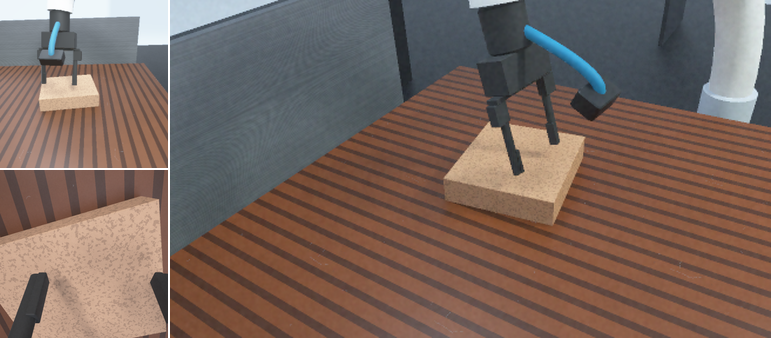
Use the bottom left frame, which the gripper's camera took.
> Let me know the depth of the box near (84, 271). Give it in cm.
13.2 cm
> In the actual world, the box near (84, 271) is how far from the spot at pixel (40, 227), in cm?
6.1 cm
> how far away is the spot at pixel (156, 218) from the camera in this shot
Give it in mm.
111 mm
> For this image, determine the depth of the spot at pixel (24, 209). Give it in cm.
14.6 cm
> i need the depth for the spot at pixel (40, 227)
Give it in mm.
140 mm
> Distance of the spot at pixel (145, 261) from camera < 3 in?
no
